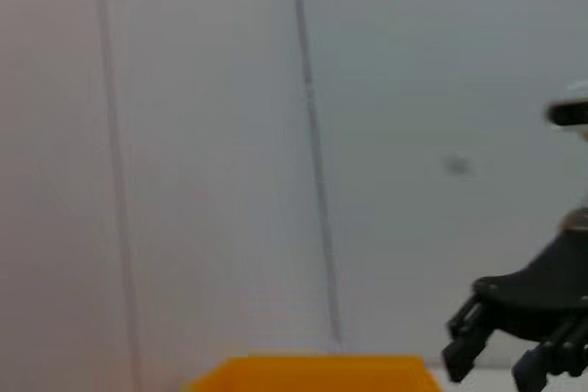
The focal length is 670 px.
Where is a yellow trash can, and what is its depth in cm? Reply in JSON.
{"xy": [343, 372], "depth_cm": 58.1}
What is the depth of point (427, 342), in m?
0.900
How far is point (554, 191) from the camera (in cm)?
83.5
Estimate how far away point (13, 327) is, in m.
0.477
